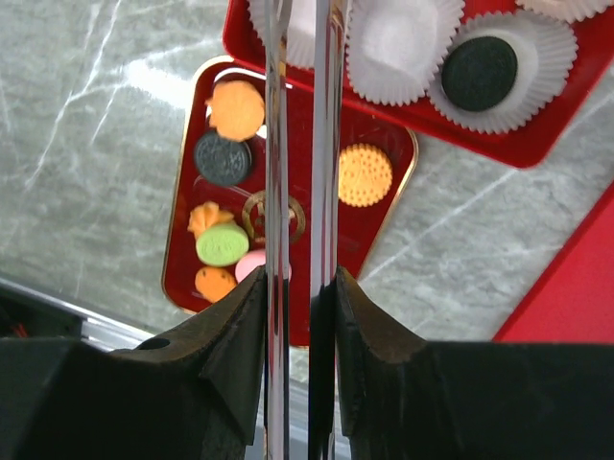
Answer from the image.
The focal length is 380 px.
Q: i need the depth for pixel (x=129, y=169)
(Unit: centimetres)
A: Maybe 32.1 centimeters.
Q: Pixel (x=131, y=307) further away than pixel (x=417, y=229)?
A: yep
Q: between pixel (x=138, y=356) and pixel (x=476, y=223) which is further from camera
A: Pixel (x=476, y=223), it's more distant.
